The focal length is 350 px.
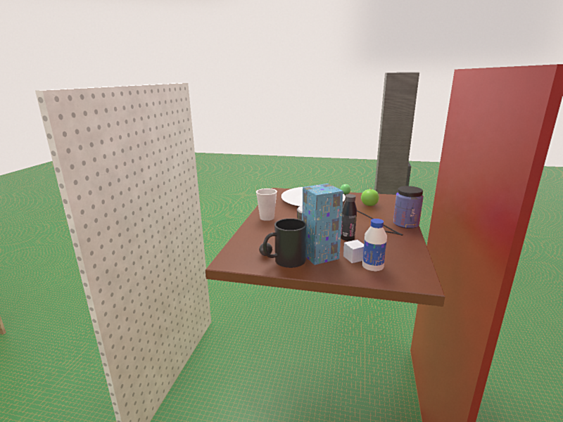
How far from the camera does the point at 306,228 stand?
36.17 inches

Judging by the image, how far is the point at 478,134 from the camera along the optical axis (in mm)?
944

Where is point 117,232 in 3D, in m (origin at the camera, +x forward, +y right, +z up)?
(1.093, -0.507, -0.066)

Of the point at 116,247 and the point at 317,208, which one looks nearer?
the point at 317,208

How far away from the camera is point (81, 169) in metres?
0.930

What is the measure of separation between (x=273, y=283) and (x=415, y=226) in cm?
52.4

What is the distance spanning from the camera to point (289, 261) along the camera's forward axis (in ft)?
2.926

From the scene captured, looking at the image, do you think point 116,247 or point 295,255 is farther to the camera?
point 116,247

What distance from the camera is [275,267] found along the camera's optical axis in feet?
2.952

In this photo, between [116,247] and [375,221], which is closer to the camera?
[375,221]

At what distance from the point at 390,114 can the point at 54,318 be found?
225.3cm

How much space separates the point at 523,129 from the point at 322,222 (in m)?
0.455

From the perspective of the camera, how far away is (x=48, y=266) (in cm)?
247.1

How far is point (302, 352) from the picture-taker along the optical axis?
1.685 m

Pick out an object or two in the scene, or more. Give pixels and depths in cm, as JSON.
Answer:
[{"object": "mug", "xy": [288, 243], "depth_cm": 87.3}, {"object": "box", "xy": [322, 221], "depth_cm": 87.5}, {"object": "jar", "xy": [408, 207], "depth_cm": 108.9}, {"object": "bottle", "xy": [348, 218], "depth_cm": 101.3}]

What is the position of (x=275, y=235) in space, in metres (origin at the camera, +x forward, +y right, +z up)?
(0.883, -0.015, -0.061)

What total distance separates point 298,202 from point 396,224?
37.9 centimetres

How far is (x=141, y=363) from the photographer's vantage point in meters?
1.273
